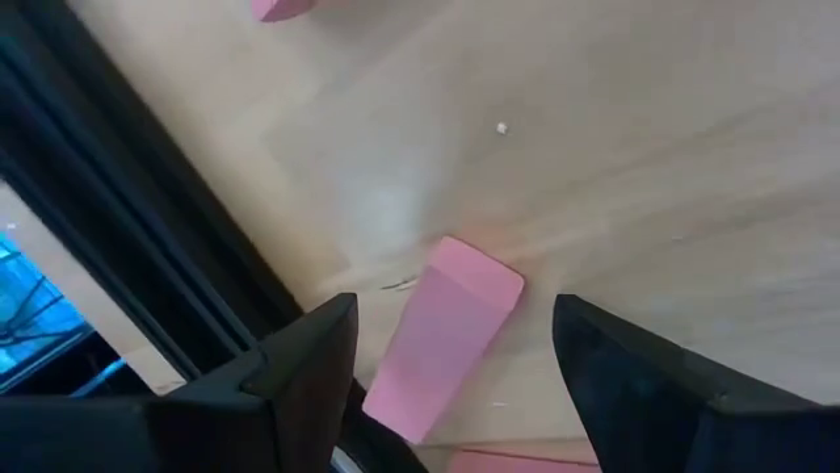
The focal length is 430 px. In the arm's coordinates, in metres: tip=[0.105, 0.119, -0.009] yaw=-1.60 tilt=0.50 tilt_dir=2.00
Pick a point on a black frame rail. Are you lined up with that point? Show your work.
Black frame rail: at (145, 256)
Spot straight below the gripper: (463, 312)
Error right in the image ≈ -0.134 m
Error up in the image ≈ -0.020 m (measured in the arm's xy plane; from this camera angle, the point appears above the landing spot)
Image right, in the arm's axes = (cos(yaw), sin(yaw)) = (cos(-1.60), sin(-1.60)) = (-0.029, -1.000)
Image up, in the arm's axes = (-sin(yaw), cos(yaw)) = (1.000, -0.029)
Move = error right * image right + error up * image up = -0.134 * (-0.029, -1.000) + (-0.020) * (1.000, -0.029) = (-0.016, 0.135) m
Target = tip + move = (0.105, 0.119) + (-0.016, 0.135) = (0.089, 0.254) m
Length of the move = sqrt((-0.016)^2 + 0.135^2) = 0.136 m
Lined up (within 0.02 m)? 0.136 >= 0.02, so no
